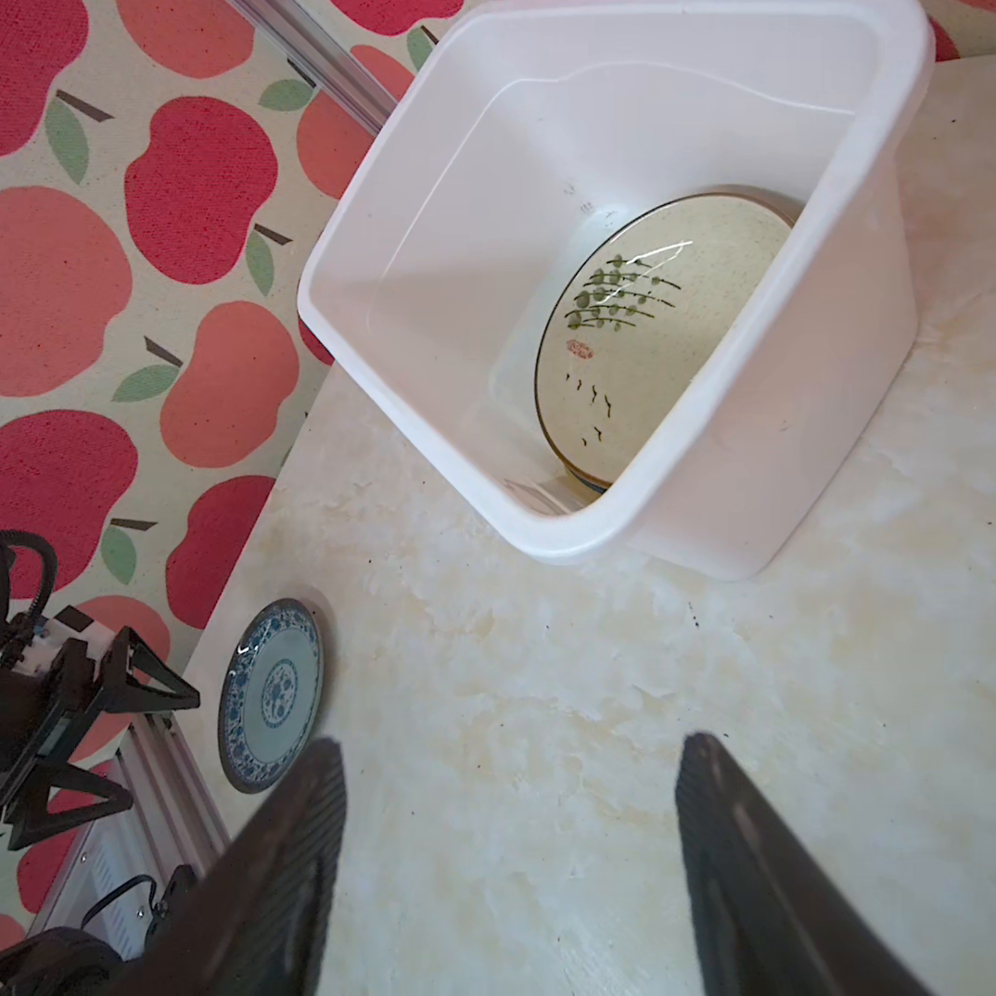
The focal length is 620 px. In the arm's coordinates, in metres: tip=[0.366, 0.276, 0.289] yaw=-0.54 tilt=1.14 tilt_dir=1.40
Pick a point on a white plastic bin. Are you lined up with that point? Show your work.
White plastic bin: pixel (582, 108)
Spot straight below the gripper: (873, 799)
Gap right in the image ≈ -0.049 m
Gap up in the image ≈ 0.376 m
Image right, in the arm's axes = (cos(yaw), sin(yaw)) = (cos(-0.54), sin(-0.54)) = (0.858, -0.514)
Image up, in the arm's axes = (-sin(yaw), cos(yaw)) = (0.514, 0.858)
Move = gap right × image right + gap up × image up = -0.049 × (0.858, -0.514) + 0.376 × (0.514, 0.858) = (0.151, 0.348) m
Goal = tip + move = (0.366, 0.276) + (0.151, 0.348) = (0.517, 0.624) m
Length of the move = √(0.151² + 0.348²) = 0.379 m
Lined up (within 0.02 m)? 0.379 ≥ 0.02, so no
